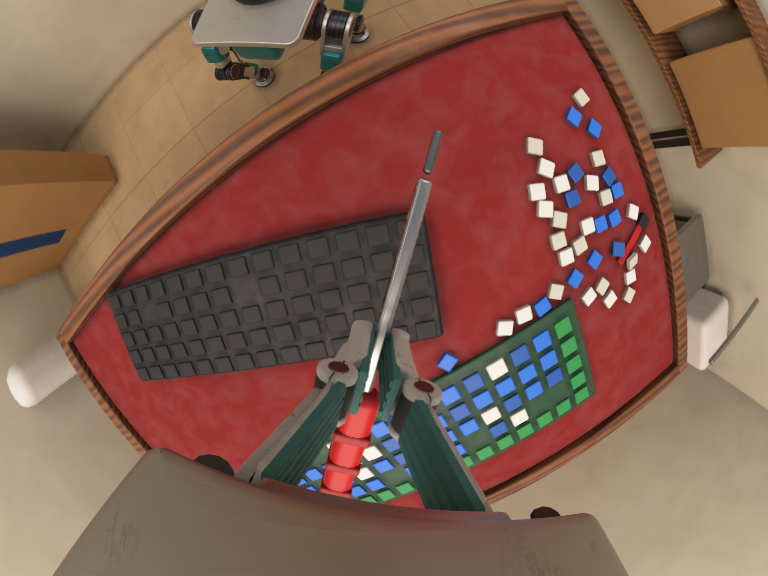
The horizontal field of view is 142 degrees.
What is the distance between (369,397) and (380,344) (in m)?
0.034

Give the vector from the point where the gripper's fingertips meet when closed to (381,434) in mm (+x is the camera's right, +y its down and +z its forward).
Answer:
(0, 233, 362)

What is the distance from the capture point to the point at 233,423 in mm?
544

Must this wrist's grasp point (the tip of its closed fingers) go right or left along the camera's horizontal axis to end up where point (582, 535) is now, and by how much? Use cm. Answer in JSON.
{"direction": "right", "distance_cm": 4.5}

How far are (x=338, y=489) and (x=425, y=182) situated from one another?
211mm

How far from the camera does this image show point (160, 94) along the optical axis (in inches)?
38.25

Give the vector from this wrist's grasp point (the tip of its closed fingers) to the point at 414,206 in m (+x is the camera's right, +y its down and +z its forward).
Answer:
(0.019, -0.078, -0.017)

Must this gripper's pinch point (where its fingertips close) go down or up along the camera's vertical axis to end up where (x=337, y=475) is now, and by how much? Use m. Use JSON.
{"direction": "down", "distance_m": 0.094}

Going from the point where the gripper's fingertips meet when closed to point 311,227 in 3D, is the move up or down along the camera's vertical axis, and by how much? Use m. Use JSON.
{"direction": "up", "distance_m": 0.127}

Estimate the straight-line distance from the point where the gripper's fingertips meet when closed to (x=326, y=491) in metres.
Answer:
0.121

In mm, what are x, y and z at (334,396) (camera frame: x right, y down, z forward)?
(-17, 38, 103)

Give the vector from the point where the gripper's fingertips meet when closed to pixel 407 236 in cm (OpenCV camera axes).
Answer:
(1.6, -6.3, -1.4)

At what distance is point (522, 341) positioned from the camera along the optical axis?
0.498 m

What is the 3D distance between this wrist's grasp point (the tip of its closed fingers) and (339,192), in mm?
328

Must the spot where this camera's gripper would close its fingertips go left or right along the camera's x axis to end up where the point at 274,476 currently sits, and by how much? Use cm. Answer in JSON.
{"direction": "left", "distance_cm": 2.2}

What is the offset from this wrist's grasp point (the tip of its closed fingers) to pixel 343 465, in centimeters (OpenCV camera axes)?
(-2.3, 8.3, 1.7)

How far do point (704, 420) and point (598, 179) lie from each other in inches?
77.95

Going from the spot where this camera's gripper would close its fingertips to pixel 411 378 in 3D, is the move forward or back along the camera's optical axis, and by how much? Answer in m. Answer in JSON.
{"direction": "back", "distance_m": 0.041}

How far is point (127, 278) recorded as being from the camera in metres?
0.458

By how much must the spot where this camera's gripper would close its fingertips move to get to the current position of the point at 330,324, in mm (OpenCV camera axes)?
(-76, 18, 291)
